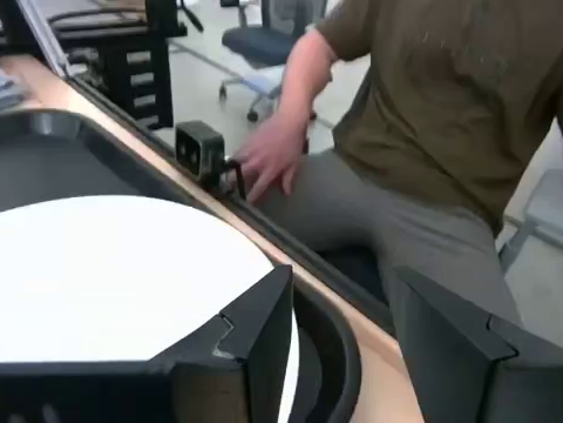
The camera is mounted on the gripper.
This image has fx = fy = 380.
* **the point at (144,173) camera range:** 41.5 cm.
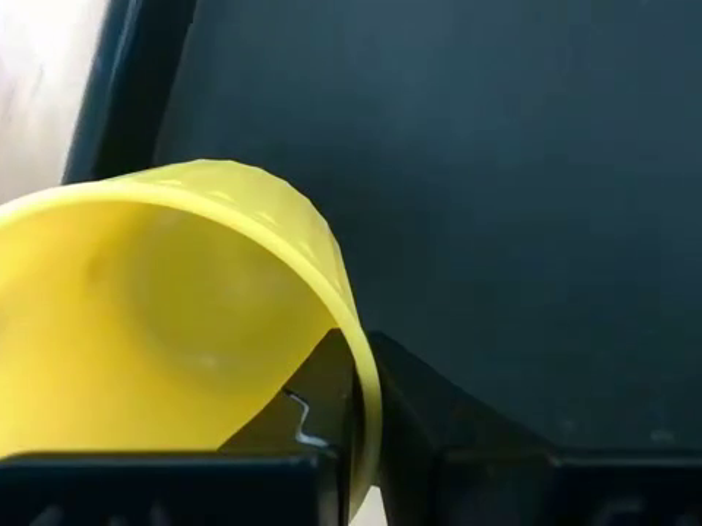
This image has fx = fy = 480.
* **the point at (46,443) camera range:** 10.6 cm.
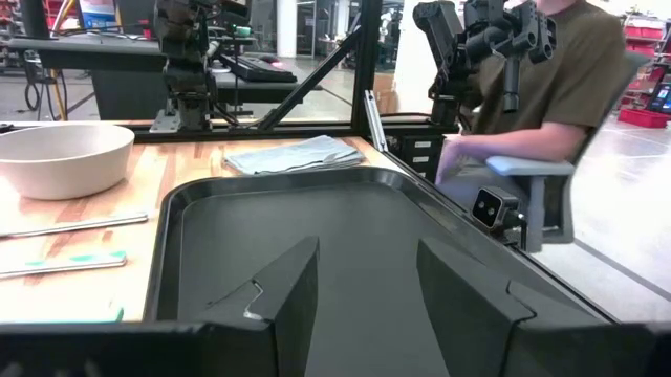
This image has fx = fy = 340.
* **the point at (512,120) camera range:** 81.7 cm.
